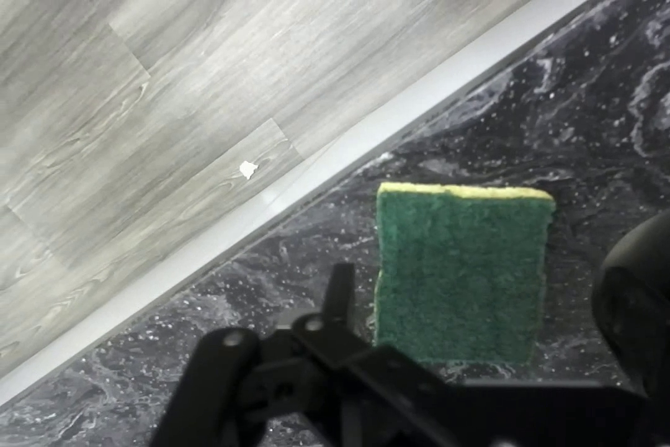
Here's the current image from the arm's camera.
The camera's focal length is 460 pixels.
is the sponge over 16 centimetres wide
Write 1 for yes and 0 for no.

0

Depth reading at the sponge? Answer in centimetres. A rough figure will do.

19 centimetres.

